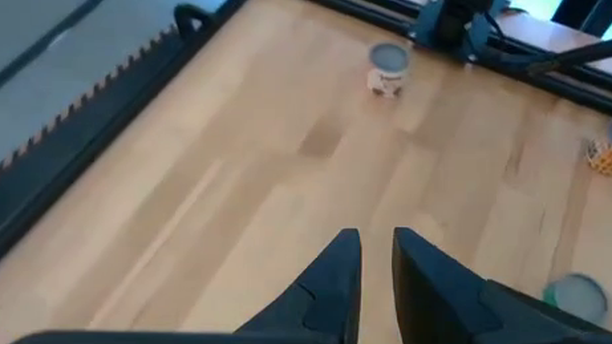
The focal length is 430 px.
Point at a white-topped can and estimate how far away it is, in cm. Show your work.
Pixel: (388, 55)
Edge pixels: (385, 96), (390, 43)
Size in the image = √((390 − 385)² + (96 − 43)²) = 53 px
True size ≈ 8.1 cm
Depth = focal length × true size / size in the image = 430 × 8.1 / 53 = 65.7 cm
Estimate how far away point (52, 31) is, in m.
1.939
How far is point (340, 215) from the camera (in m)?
0.580
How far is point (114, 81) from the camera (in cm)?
178.1
